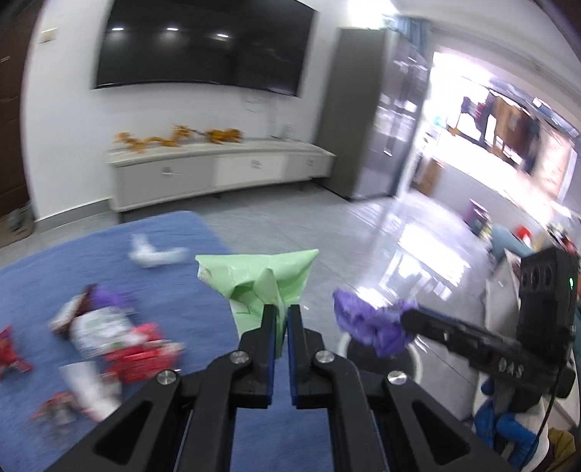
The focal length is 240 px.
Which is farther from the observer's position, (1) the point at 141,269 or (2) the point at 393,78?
(2) the point at 393,78

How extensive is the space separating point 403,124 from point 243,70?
1.716 meters

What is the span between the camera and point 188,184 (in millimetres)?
1313

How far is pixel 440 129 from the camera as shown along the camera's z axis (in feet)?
10.252

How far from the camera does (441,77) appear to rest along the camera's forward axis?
254.5cm

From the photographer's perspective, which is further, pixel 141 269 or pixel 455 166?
pixel 455 166

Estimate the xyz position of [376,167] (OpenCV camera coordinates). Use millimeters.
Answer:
(853, -684, 2155)

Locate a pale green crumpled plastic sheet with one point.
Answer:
(262, 283)

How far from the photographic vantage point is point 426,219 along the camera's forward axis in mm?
2453

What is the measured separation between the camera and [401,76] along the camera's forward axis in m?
1.658

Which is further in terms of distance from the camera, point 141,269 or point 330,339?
point 330,339

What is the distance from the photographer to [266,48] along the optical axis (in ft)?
4.301

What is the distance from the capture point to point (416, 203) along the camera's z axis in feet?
9.607

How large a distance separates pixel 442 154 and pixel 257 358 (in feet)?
14.690

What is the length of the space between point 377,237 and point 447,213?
2284 mm

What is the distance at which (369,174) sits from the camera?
2119 millimetres

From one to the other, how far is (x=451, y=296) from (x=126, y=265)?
1667 millimetres

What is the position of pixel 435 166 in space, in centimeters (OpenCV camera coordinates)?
(243.0, -119.6, 328.0)
